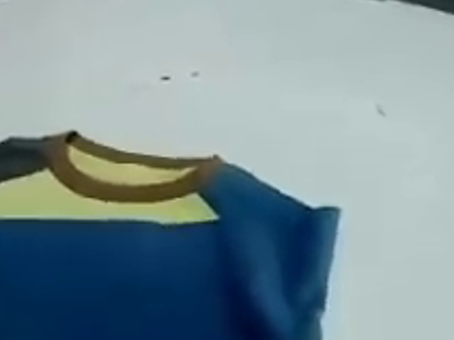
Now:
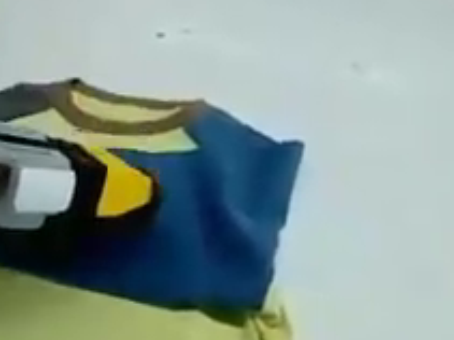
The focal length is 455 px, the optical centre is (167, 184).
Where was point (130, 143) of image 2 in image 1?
[137, 212]
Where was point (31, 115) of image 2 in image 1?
[22, 177]
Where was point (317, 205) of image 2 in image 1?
[358, 283]
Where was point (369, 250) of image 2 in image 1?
[419, 334]
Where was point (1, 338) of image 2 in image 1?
out of view
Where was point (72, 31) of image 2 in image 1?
[67, 74]
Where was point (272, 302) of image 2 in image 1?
out of view
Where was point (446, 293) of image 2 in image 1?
out of view
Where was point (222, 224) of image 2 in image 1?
[253, 318]
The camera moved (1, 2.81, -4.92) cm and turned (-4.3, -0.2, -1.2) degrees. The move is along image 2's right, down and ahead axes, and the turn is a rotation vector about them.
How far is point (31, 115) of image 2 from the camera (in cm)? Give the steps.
Same point in image 1: (22, 177)
Lens distortion: too large to triangulate
Estimated depth ≈ 38.2 cm
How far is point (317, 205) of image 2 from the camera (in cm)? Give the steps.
Same point in image 1: (358, 283)
Lens distortion: too large to triangulate
Estimated depth ≈ 30.3 cm
